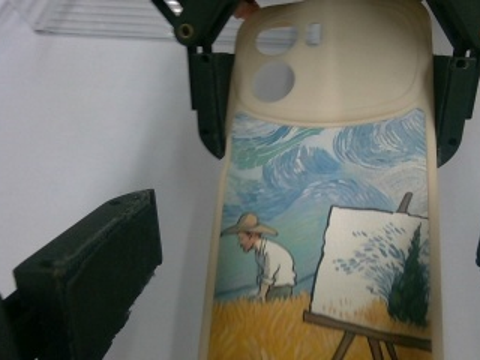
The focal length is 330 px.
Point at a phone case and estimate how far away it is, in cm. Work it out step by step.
Pixel: (324, 218)
Edge pixels: (222, 180), (435, 180)
Span in the image = 435 - 222 = 213 px
Real span ~ 8.0 cm
Distance = focal length * real span / span in the image = 330 * 8.0 / 213 = 12.4 cm
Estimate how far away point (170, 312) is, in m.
0.18
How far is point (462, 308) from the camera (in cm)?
18.9
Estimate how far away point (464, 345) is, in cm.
18.0
